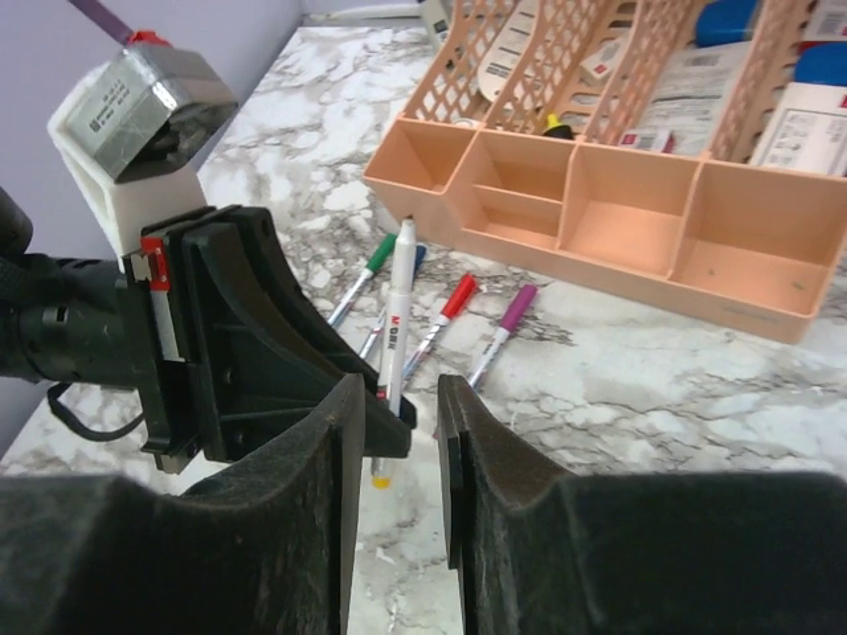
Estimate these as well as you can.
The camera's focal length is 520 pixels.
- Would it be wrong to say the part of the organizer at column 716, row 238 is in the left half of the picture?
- yes
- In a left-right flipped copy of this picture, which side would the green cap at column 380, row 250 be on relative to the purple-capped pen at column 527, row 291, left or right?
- right
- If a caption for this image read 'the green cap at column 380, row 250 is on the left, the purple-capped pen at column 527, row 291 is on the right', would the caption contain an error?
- no
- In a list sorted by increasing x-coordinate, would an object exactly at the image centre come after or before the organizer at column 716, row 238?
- before
